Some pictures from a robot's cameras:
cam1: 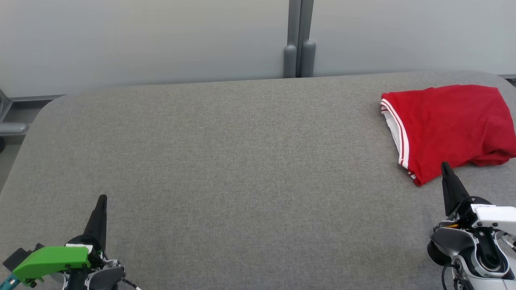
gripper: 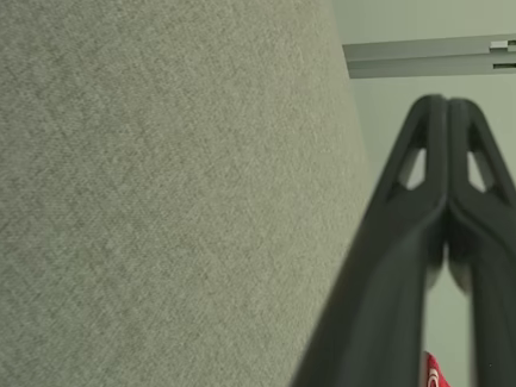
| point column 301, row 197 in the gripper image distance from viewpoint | 35 cm. |
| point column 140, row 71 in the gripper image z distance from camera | 22 cm. |
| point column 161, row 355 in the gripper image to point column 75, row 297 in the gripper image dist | 5 cm. |
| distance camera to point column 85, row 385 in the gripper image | 21 cm. |
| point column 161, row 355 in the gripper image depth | 24 cm. |
